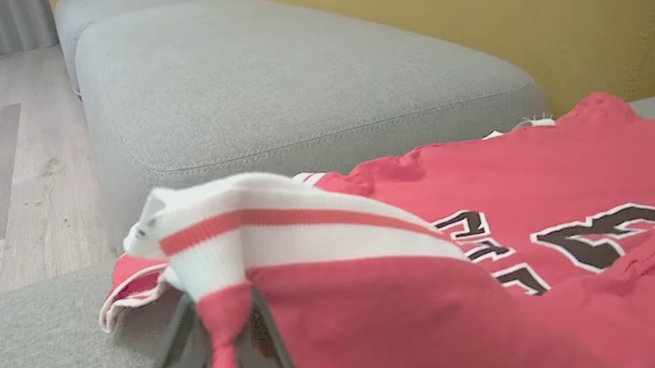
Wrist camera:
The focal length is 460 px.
### Nearer to camera: the surface at (261, 77), or the surface at (379, 310)? Tell me briefly.
It's the surface at (379, 310).

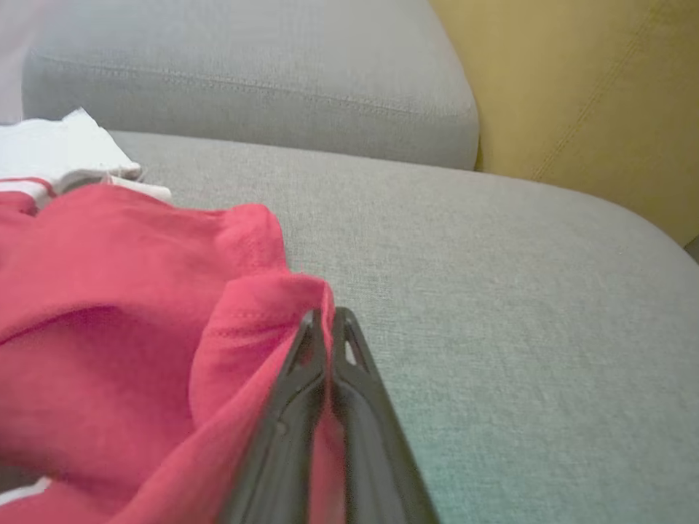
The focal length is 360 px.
### Nearer to camera: the surface at (105, 335), or the surface at (451, 446)? Tell me briefly.
It's the surface at (105, 335).

